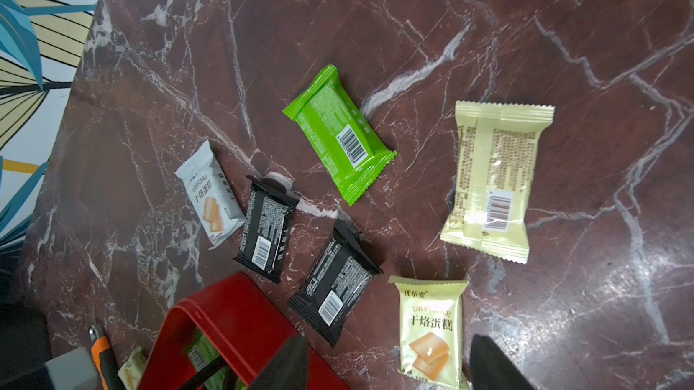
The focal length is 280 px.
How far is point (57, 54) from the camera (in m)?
0.35
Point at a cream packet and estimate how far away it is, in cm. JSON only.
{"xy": [200, 173], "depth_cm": 27.1}
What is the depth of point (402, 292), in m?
0.20
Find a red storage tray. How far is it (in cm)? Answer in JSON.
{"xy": [231, 309], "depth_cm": 24.4}
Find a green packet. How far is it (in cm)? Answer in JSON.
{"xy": [353, 154], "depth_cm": 20.5}
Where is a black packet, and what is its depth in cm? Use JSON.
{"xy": [323, 302], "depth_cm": 23.2}
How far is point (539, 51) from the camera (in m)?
0.17
